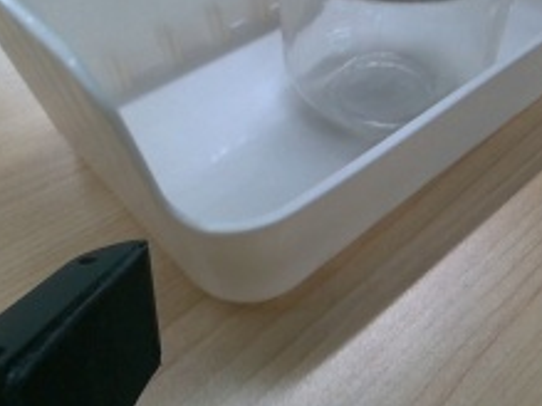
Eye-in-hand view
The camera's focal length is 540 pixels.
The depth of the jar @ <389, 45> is 161 millimeters.
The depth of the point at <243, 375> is 155 millimeters.
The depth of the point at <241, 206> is 194 millimeters.
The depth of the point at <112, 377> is 80 millimeters.
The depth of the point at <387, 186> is 156 millimeters.
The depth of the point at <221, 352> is 160 millimeters.
